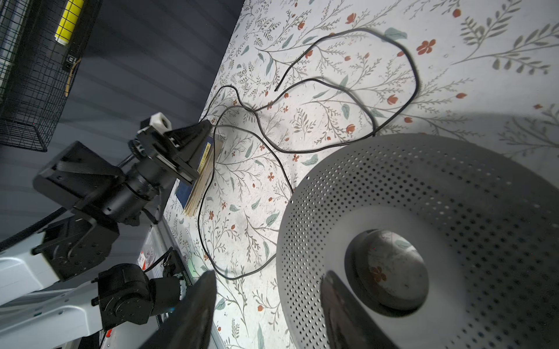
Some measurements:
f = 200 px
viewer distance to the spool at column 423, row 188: 0.137 metres
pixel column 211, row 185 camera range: 0.454 metres
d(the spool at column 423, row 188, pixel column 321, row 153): 0.148 metres
